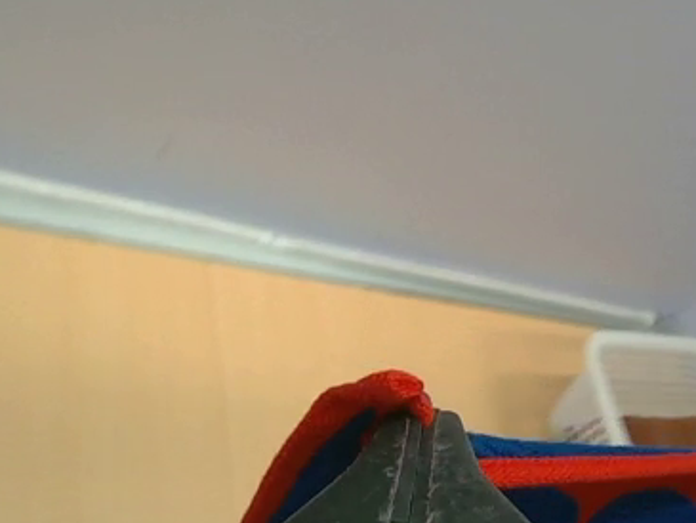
how far away is pixel (515, 346) from pixel (353, 132)
(1) 5.6in (2) 11.3in (3) 22.8in
2
what depth is pixel (557, 29) at
(1) 13.0in (2) 5.3in (3) 20.3in (4) 8.3in
3
What's the z-distance of pixel (675, 371) from the camera?
(1) 28.2in (2) 7.2in (3) 14.2in
1
Give me the range from the camera to pixel (306, 23).
(1) 32.7in (2) 19.4in
2
Give the depth of pixel (336, 459) relative to the camera.
(1) 11.5in (2) 23.0in (3) 5.8in
3
How far from the camera would you say pixel (515, 346) is?
(1) 28.8in (2) 2.7in (3) 13.1in (4) 6.0in
1
